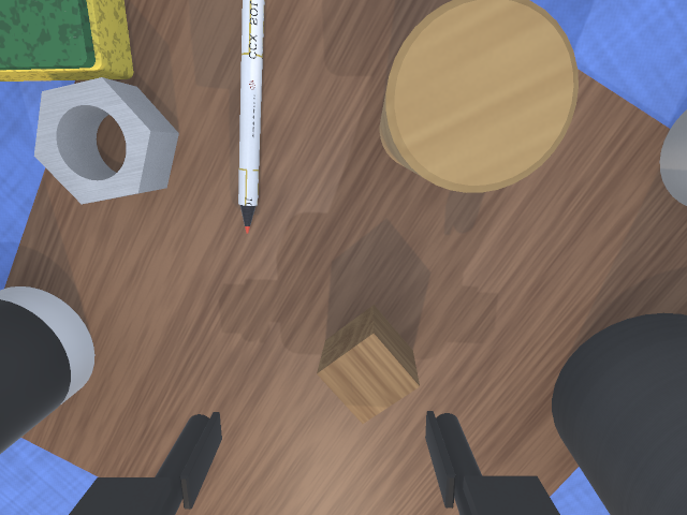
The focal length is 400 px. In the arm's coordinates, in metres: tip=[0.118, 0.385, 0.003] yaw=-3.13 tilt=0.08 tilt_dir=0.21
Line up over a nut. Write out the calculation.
Nut: pixel (78, 140)
Going straight down, the gripper lands at: (336, 354)
Offset right in the image: about -0.093 m
Offset up in the image: about 0.090 m
Image right, in the arm's axes = (cos(yaw), sin(yaw)) = (cos(-3.13), sin(-3.13)) = (-1.000, -0.012)
Image up, in the arm's axes = (-sin(yaw), cos(yaw)) = (0.012, -1.000)
Move = offset right * image right + offset up * image up = -0.093 * (-1.000, -0.012) + 0.090 * (0.012, -1.000) = (0.094, -0.089) m
Goal = tip + move = (0.118, 0.385) + (0.094, -0.089) = (0.212, 0.296) m
Distance to move = sqrt(0.094^2 + (-0.089)^2) = 0.129 m
Lined up before the move (within 0.02 m)? 0.129 >= 0.02, so no
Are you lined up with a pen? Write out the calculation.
Pen: pixel (250, 106)
Going straight down, the gripper lands at: (336, 354)
Offset right in the image: about -0.028 m
Offset up in the image: about 0.101 m
Image right, in the arm's axes = (cos(yaw), sin(yaw)) = (cos(-3.13), sin(-3.13)) = (-1.000, -0.012)
Image up, in the arm's axes = (-sin(yaw), cos(yaw)) = (0.012, -1.000)
Move = offset right * image right + offset up * image up = -0.028 * (-1.000, -0.012) + 0.101 * (0.012, -1.000) = (0.029, -0.101) m
Goal = tip + move = (0.118, 0.385) + (0.029, -0.101) = (0.147, 0.284) m
Distance to move = sqrt(0.029^2 + (-0.101)^2) = 0.105 m
Lined up (within 0.02 m)? 0.105 >= 0.02, so no
